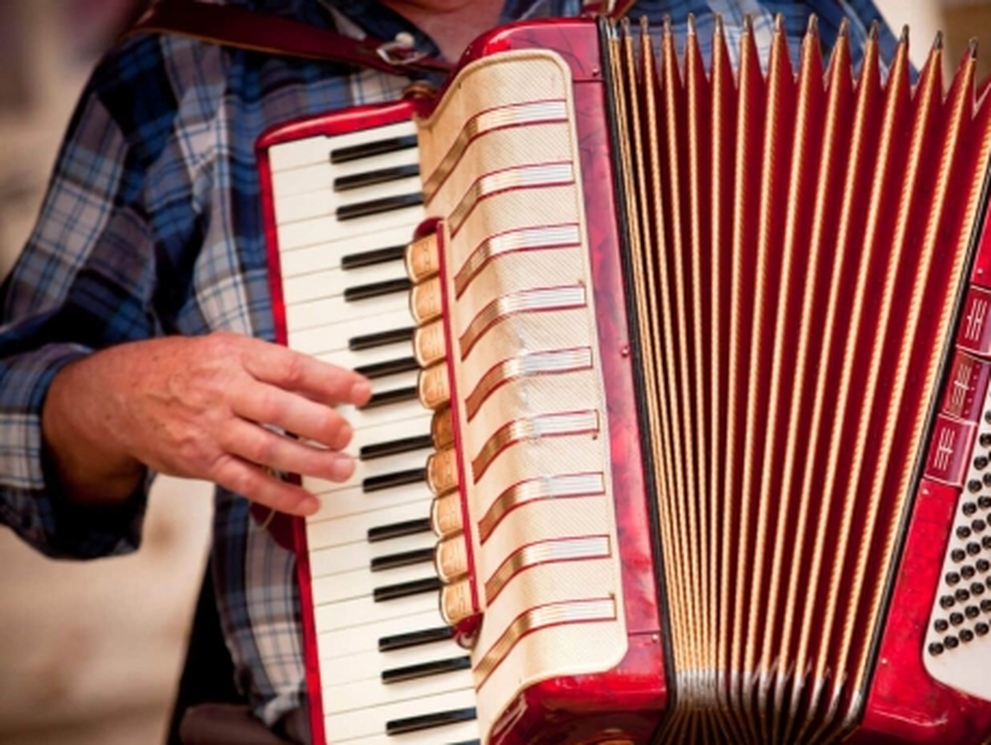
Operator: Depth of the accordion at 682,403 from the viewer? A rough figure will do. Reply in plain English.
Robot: The camera is 1.6 m from the accordion at 682,403.
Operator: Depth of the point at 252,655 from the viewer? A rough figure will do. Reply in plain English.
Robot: Around 1.8 m.
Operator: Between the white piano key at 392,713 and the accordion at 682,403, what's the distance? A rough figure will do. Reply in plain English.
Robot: I get 0.3 m.
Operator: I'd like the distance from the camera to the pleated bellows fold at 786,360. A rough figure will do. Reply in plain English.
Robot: Depth: 1.6 m.
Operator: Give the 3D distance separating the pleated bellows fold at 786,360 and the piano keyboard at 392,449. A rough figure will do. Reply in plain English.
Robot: Close to 0.3 m.
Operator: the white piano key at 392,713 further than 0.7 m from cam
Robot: yes
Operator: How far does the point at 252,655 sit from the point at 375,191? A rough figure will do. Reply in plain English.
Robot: Around 0.4 m.
